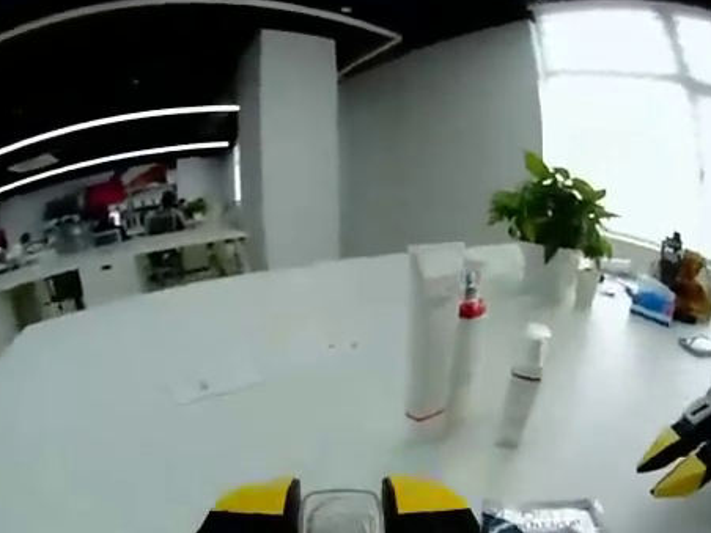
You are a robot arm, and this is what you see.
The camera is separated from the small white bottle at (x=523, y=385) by 250 mm.
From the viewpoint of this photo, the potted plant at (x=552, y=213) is 745 mm away.
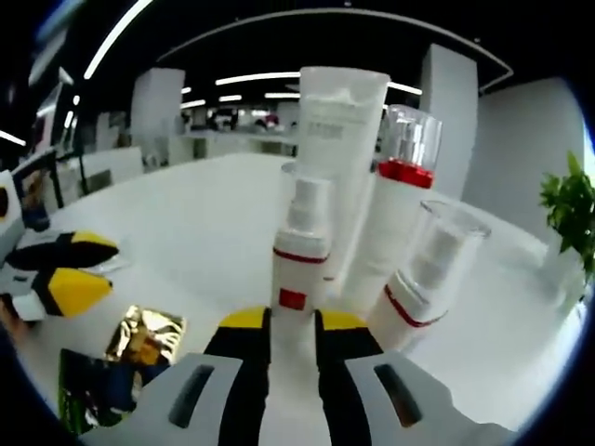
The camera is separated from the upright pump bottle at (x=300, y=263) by 94 mm.
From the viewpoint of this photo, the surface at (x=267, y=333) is 83 mm away.
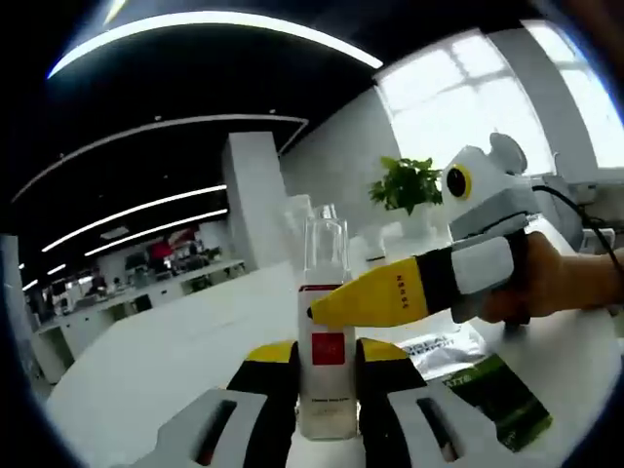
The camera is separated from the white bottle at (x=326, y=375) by 83 mm.
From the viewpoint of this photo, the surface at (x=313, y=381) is 82 mm away.
